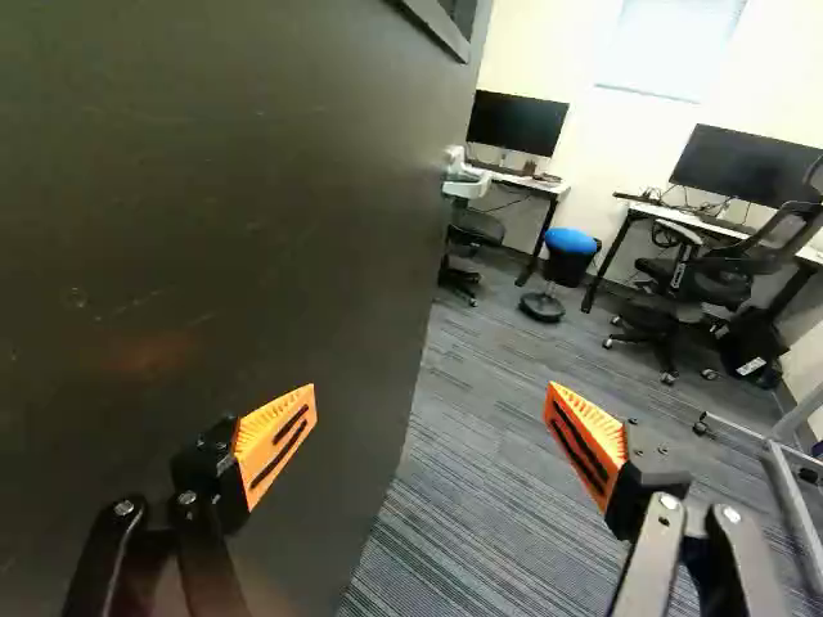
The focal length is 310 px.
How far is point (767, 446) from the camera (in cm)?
136.2
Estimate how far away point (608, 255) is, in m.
2.38
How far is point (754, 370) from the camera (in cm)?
191.5
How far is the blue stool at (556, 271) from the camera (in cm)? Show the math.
Actual span: about 60.3 cm
Edge pixels: (534, 317), (578, 230)
Span in the image = sqrt((578 - 534)^2 + (317 - 230)^2) = 97 px
Depth = focal length * actual span / span in the image = 310 * 60.3 / 97 = 192.7 cm
